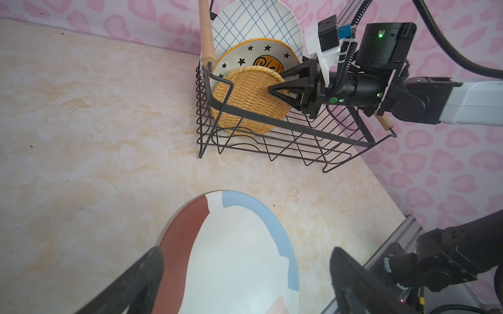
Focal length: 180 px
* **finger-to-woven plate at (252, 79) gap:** 0.334 metres
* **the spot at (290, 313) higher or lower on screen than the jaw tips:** lower
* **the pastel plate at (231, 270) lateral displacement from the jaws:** left: 0.019 metres
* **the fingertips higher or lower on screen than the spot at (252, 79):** lower
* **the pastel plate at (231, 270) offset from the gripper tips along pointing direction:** 0.121 metres
